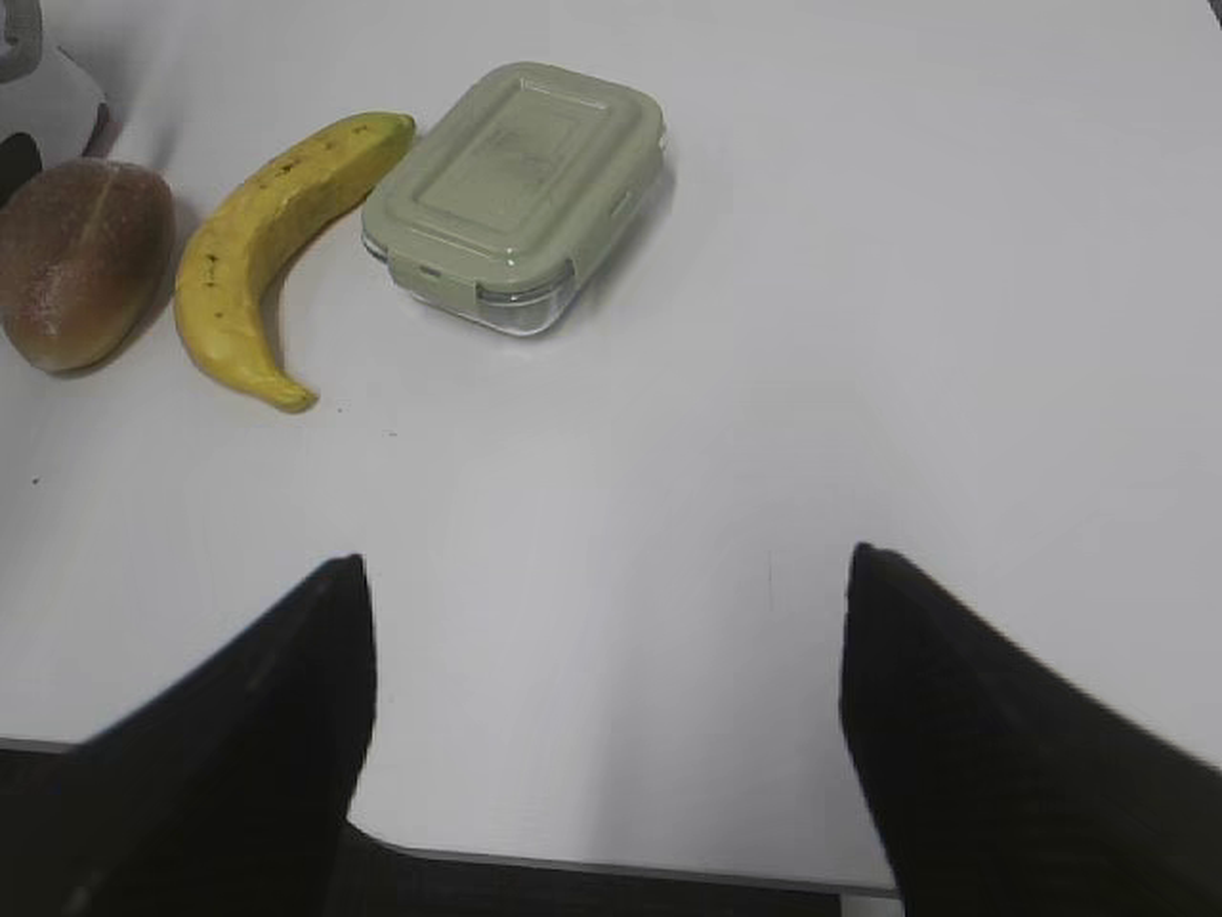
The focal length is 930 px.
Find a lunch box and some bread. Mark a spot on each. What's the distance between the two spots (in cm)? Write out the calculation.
Lunch box: pixel (522, 186), depth ≈ 41.7 cm
Bread: pixel (81, 258), depth ≈ 41.6 cm
Offset across the image ≈ 19.7 cm
Depth offset = 41.7 - 41.6 = 0.1 cm
Distance = sqrt(offset across the image^2 + depth offset^2) = sqrt(19.7^2 + 0.1^2) = 19.7 cm
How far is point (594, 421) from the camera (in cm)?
41.5
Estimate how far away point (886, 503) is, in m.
0.38
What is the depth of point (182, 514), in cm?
39.8
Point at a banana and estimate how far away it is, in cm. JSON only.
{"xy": [268, 241], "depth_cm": 45.4}
